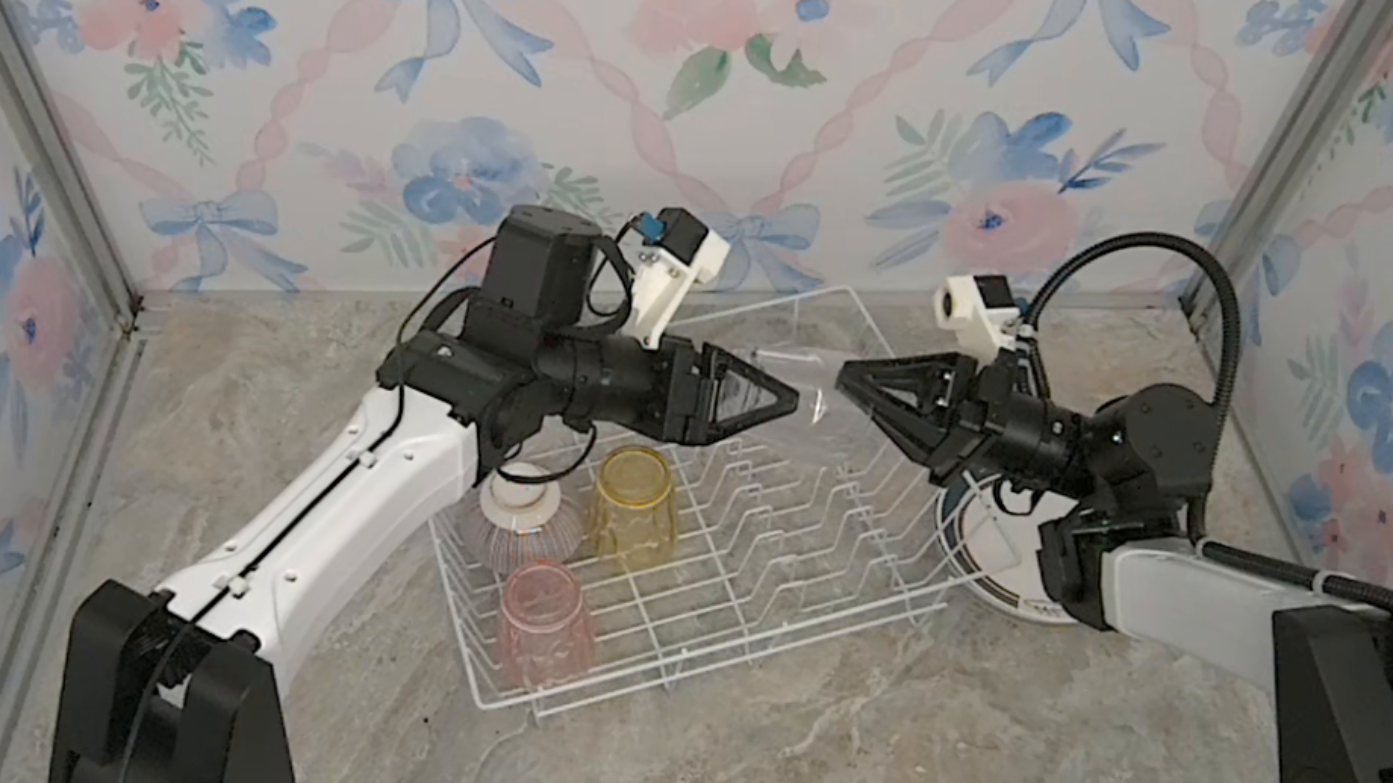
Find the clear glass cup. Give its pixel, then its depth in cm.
(922, 721), 92.5 cm
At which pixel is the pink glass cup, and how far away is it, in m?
(545, 635), 0.871 m
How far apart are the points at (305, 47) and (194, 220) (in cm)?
25.1
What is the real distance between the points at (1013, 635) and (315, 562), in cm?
68.8
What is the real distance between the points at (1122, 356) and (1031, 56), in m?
0.338
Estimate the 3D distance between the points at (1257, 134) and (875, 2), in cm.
41.8
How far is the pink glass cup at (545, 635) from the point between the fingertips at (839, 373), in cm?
30.1
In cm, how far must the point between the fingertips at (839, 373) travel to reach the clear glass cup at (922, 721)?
33.3
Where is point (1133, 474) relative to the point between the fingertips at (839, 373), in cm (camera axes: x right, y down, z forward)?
16.0, 6.5, -8.6
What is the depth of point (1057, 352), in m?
1.191
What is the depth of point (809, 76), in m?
1.063
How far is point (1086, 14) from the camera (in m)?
1.012
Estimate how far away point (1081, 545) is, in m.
0.725
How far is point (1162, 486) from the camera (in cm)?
66.5
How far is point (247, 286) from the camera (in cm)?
125.1
